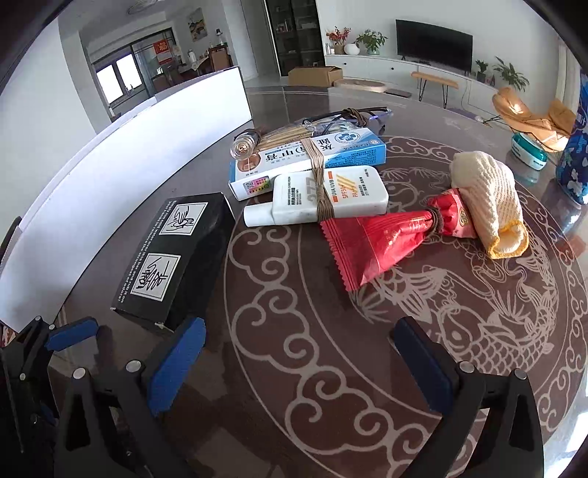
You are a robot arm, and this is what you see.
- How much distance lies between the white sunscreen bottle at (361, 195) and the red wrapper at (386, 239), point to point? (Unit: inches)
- Roughly 2 in.
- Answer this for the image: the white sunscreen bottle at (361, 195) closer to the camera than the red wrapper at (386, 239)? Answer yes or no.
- No.
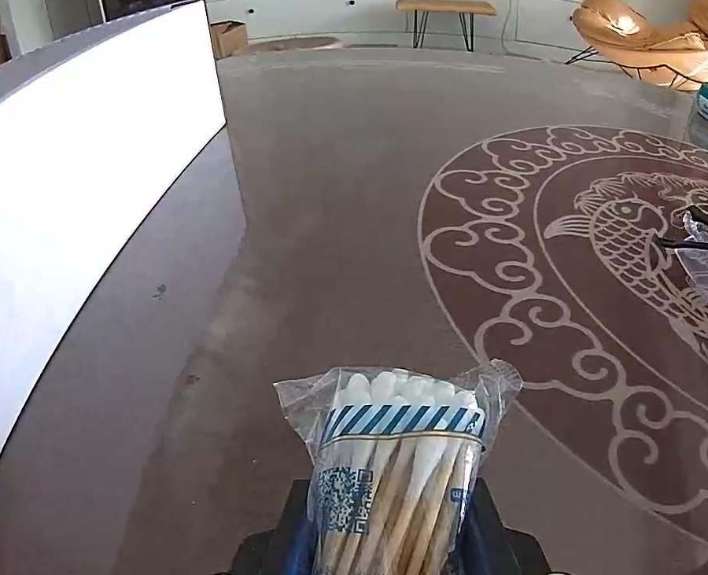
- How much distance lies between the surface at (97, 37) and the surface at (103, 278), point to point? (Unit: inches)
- Roughly 8 in.
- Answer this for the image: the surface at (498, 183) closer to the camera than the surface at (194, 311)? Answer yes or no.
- No.
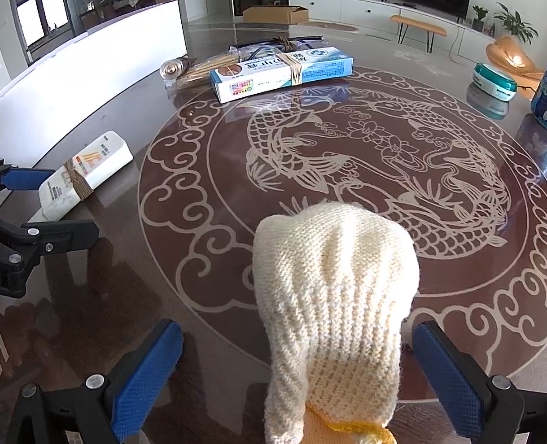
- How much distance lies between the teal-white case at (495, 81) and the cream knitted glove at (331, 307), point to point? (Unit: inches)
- Roughly 16 in.
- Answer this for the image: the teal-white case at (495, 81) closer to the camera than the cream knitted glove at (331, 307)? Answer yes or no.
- No.
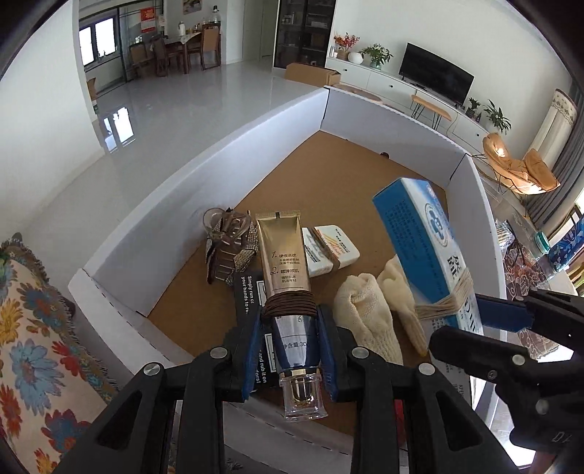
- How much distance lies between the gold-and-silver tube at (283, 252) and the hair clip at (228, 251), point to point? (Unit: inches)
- Roughly 3 in.
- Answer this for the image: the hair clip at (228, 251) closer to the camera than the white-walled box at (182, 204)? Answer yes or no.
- No.
